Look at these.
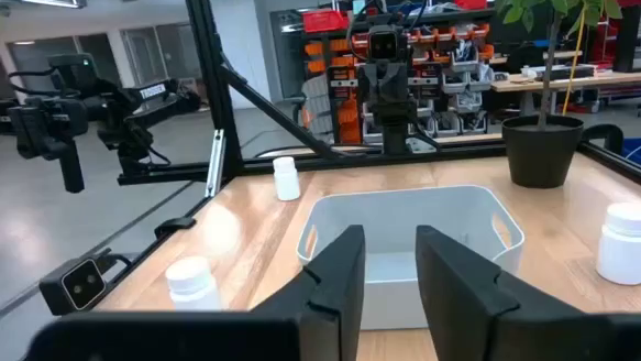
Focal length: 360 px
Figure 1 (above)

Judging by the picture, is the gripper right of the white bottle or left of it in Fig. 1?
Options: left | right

left

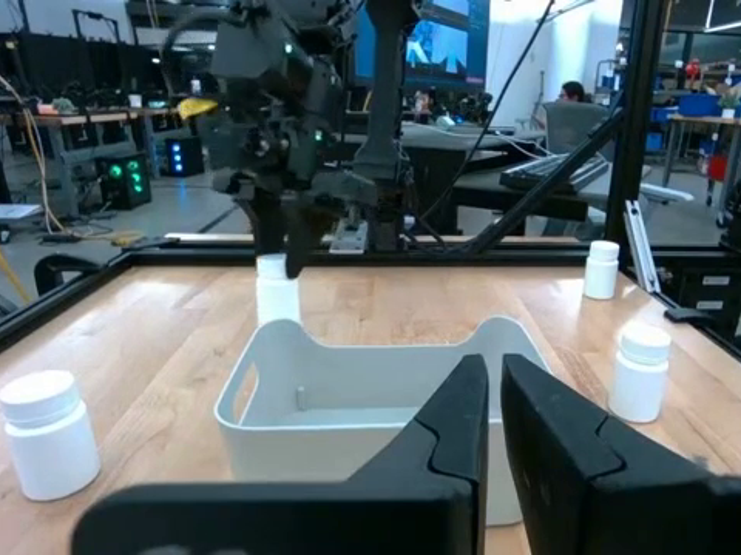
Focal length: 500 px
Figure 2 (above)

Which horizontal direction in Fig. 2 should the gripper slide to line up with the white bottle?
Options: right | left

left

